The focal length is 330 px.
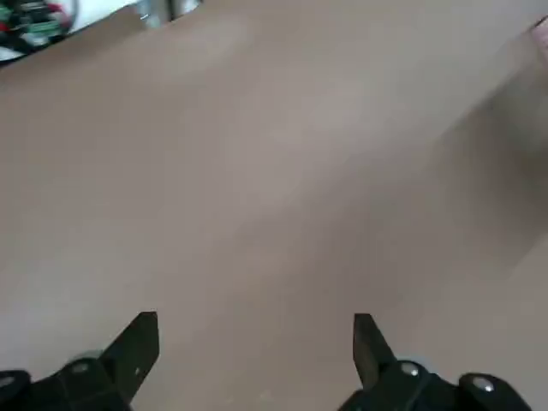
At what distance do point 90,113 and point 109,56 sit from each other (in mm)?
74

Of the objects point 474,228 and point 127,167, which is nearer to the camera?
point 127,167

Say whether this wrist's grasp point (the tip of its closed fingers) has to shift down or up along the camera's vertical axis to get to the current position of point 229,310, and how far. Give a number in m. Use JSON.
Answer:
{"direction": "down", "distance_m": 0.077}

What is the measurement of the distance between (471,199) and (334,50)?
30.5 centimetres

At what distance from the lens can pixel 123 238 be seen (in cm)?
40.2

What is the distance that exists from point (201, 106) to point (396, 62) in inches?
11.57

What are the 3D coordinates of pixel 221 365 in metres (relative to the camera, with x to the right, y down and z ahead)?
(-0.069, 0.197, 0.419)

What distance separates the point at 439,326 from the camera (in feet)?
1.58

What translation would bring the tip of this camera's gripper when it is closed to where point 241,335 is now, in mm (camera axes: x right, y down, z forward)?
(-35, 110, 270)

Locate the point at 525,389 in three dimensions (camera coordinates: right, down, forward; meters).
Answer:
(0.382, 0.274, 0.505)

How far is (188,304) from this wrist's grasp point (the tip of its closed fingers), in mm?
285

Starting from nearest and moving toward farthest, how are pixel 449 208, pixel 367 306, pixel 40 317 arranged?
pixel 40 317 → pixel 367 306 → pixel 449 208

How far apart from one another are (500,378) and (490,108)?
0.42 metres

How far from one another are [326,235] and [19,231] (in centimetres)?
37.3

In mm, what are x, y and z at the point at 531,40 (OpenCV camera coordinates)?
(419, -278, 541)

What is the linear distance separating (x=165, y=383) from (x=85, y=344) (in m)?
0.11

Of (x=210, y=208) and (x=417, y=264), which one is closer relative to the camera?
(x=210, y=208)

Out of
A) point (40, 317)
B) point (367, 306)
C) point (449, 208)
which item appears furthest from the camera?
point (449, 208)

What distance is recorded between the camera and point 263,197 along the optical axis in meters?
0.44

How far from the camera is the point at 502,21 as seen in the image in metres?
0.53

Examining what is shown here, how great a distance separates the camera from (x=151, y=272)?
0.41 m

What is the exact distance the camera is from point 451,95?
1.662ft

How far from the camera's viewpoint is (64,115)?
0.39 metres

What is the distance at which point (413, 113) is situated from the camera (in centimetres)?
49.1

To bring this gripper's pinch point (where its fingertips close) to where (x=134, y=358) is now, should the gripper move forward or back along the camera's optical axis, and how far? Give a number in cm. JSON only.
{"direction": "back", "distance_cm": 3.9}

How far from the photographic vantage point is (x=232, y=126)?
43.4 cm
